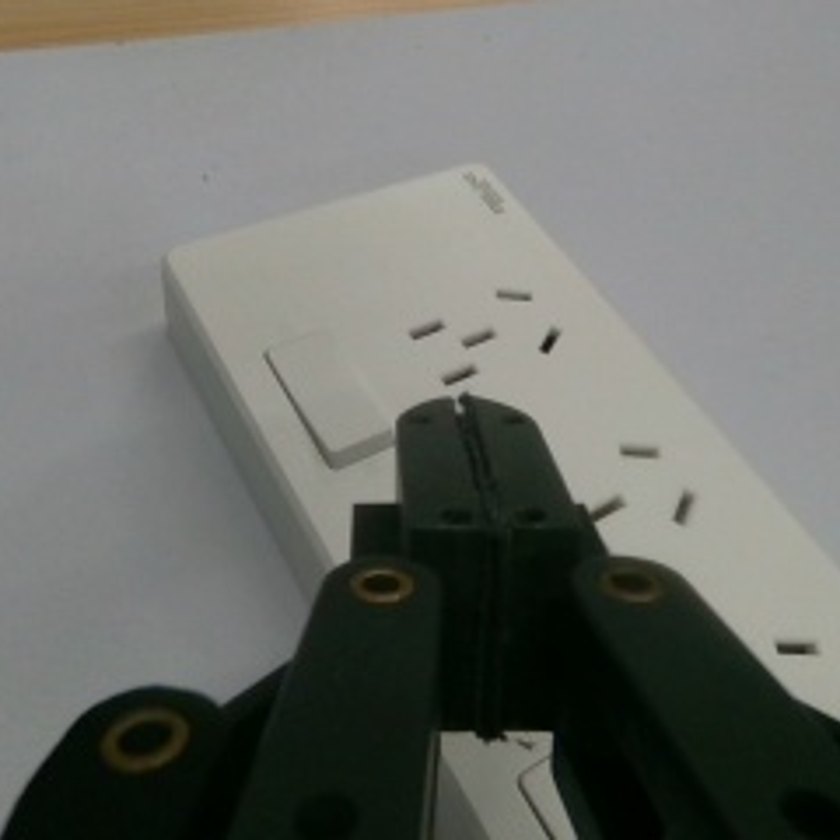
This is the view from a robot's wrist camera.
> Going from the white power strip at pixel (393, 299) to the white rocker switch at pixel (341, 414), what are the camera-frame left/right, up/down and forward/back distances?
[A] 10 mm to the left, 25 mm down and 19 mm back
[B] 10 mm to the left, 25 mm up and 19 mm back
A
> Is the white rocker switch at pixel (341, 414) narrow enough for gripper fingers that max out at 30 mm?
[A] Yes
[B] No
A
